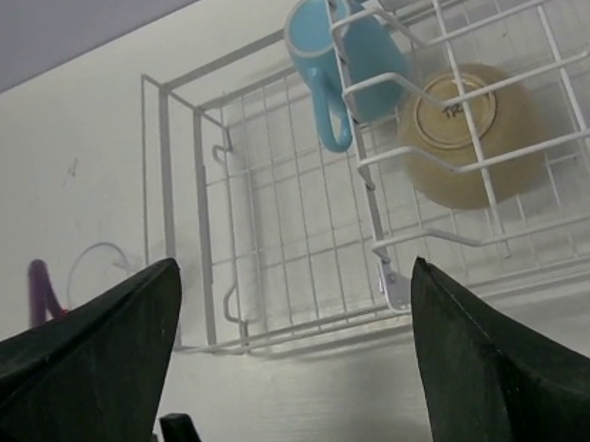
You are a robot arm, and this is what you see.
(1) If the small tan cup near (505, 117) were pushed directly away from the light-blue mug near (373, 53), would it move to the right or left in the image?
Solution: Right.
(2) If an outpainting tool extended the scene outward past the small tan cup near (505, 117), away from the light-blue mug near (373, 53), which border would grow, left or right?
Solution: Right.
